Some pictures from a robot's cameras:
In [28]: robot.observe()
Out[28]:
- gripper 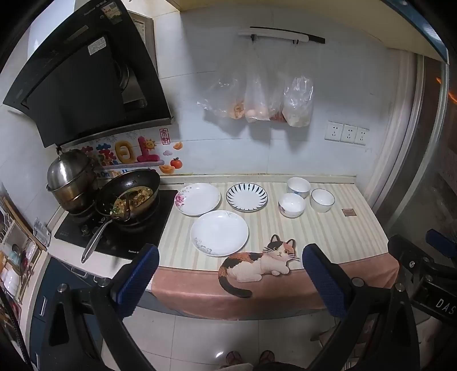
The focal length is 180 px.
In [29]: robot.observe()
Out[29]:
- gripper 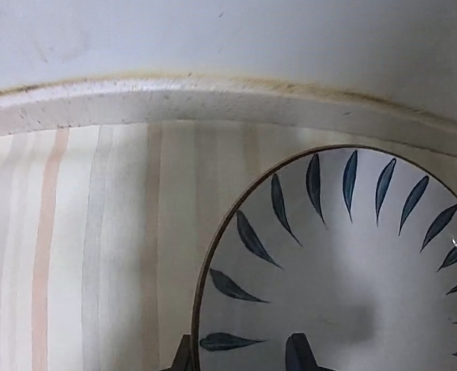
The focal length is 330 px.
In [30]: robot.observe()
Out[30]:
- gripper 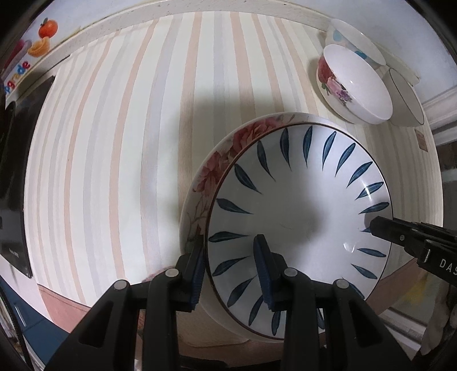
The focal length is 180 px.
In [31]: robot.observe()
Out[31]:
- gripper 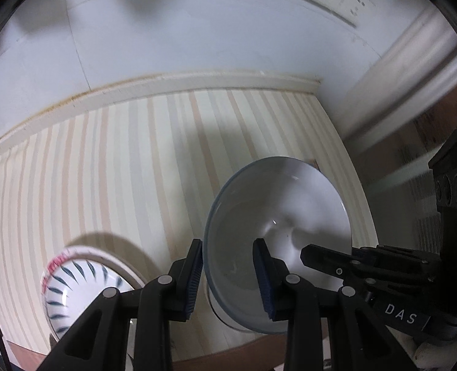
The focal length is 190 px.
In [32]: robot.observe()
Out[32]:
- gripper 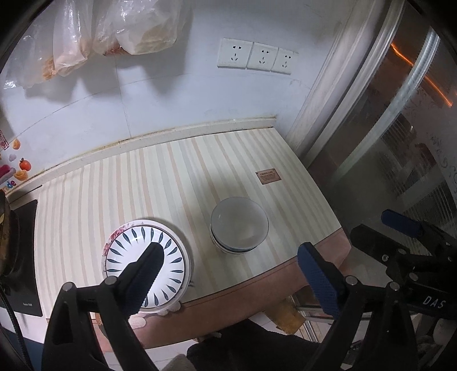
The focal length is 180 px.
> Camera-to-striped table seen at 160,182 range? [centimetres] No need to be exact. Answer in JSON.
{"result_cm": 46}
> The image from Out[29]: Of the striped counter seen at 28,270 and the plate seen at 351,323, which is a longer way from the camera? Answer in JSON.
{"result": "striped counter"}
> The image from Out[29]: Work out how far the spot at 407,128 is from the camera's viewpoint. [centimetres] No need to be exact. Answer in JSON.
{"result_cm": 32}
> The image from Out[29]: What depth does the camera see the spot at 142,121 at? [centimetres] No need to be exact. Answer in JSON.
{"result_cm": 31}
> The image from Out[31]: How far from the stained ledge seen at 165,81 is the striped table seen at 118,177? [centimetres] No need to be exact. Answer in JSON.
{"result_cm": 20}
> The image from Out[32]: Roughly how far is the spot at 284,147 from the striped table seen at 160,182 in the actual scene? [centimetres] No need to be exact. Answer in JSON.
{"result_cm": 44}
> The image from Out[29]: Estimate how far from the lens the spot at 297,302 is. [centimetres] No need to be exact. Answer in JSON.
{"result_cm": 17}
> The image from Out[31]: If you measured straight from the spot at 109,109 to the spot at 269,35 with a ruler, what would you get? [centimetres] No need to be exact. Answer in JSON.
{"result_cm": 33}
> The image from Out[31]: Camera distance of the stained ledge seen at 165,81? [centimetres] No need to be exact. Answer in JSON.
{"result_cm": 31}
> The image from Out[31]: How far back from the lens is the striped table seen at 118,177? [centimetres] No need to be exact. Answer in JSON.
{"result_cm": 26}
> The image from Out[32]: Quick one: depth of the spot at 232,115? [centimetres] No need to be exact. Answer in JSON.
{"result_cm": 54}
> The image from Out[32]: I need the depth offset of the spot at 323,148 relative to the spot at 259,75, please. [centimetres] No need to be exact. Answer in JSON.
{"result_cm": 19}
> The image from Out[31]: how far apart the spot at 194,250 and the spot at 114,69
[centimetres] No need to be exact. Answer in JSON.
{"result_cm": 35}
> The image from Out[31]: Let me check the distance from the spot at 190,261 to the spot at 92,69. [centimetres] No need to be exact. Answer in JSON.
{"result_cm": 37}
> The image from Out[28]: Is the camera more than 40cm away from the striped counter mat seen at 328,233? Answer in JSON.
{"result": true}
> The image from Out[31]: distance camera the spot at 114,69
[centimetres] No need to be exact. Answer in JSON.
{"result_cm": 25}
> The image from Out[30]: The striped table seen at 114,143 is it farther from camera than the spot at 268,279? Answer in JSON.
{"result": true}
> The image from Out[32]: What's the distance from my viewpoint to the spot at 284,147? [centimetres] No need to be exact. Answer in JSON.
{"result_cm": 60}
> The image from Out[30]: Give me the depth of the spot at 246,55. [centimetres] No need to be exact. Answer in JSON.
{"result_cm": 17}
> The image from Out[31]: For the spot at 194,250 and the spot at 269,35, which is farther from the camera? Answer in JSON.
{"result": "spot at 269,35"}
